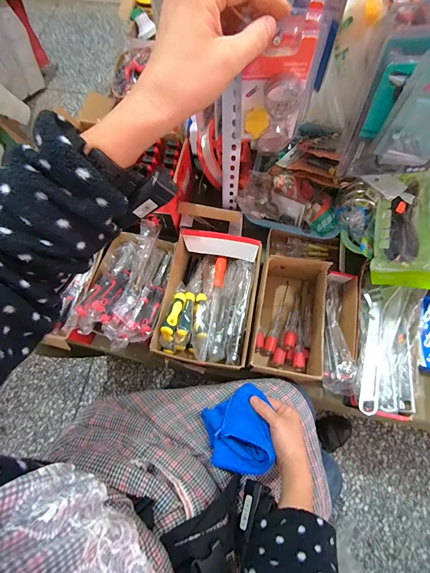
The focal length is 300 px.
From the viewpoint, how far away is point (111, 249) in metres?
0.640

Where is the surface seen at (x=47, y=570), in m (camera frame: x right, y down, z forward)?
(-0.109, 0.185, 0.196)

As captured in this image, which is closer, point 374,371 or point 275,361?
point 374,371

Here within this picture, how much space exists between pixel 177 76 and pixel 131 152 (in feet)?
0.218

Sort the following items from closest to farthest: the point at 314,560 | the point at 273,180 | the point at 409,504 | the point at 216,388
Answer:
the point at 314,560 < the point at 216,388 < the point at 273,180 < the point at 409,504

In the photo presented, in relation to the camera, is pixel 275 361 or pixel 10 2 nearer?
pixel 275 361

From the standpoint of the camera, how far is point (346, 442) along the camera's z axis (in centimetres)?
97.0

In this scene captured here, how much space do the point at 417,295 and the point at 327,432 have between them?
590mm

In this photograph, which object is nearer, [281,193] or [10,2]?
[281,193]

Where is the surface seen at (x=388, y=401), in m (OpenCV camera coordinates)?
(0.311, 0.207, 0.541)

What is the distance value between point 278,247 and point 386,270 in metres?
0.227

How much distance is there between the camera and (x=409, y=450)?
0.951m

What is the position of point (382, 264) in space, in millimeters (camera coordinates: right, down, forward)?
(321, -42, 578)

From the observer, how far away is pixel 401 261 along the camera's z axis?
22.56 inches

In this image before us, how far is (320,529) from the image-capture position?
0.355 m

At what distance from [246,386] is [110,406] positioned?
0.751 feet

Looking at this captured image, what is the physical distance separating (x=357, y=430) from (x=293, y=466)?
691 mm

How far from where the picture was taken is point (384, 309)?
1.949 ft

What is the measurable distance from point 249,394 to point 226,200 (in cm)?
39.7

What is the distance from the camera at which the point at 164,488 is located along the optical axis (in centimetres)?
38.1

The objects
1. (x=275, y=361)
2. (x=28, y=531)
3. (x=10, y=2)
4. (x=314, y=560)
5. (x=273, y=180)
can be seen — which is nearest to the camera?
(x=28, y=531)

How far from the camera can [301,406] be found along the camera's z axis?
523 millimetres

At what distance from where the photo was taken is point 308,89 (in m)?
0.320
